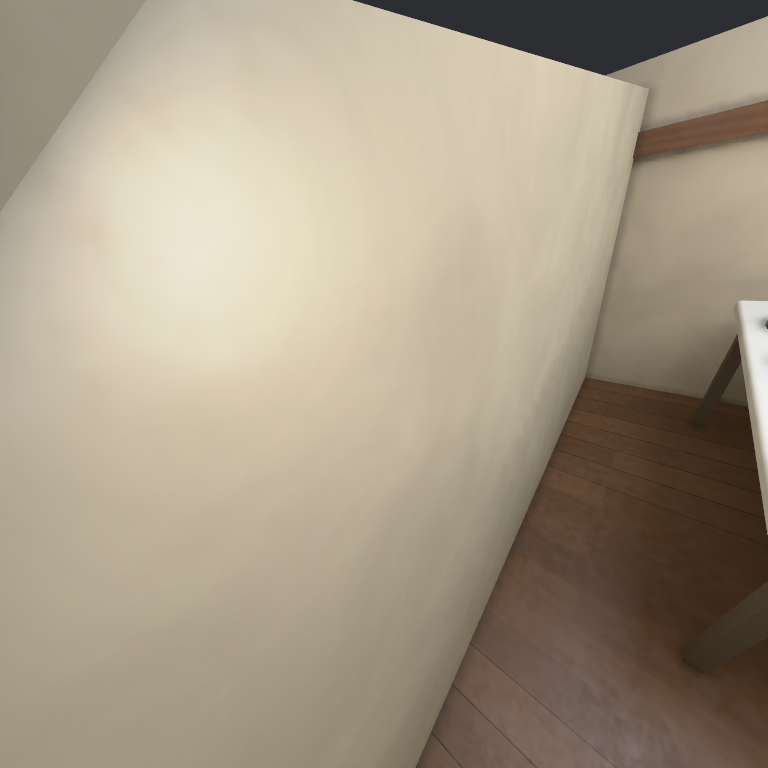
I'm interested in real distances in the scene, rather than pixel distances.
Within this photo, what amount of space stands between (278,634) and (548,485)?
5.350 ft

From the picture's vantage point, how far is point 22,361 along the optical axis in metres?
0.126

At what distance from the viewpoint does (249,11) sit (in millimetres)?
157

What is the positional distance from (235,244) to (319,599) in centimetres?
36.8

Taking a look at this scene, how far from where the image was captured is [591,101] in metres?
0.670

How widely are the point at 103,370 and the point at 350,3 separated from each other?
0.290m

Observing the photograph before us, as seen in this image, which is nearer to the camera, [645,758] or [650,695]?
[645,758]

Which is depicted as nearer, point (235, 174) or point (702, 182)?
point (235, 174)

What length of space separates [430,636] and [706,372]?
2.197m

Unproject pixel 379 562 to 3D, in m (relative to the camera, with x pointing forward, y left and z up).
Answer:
(0.412, 0.007, -0.260)

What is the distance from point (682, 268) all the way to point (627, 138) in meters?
0.811

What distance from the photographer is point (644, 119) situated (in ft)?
4.371

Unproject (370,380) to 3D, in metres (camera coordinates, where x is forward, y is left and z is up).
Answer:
(0.304, 0.015, 0.004)

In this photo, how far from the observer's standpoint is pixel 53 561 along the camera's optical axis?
0.148 m

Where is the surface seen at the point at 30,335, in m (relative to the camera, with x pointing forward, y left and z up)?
(0.126, 0.157, 0.022)

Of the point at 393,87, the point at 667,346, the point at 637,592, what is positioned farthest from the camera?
the point at 667,346

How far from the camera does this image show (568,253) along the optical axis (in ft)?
2.777

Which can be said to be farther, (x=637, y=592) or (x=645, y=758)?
(x=637, y=592)

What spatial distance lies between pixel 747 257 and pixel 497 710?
2.234m

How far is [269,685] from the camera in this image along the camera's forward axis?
295 mm

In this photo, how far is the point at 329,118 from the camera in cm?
20.5

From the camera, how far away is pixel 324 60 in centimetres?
19.3

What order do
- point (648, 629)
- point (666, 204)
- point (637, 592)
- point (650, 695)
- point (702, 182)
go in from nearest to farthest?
1. point (650, 695)
2. point (648, 629)
3. point (637, 592)
4. point (702, 182)
5. point (666, 204)
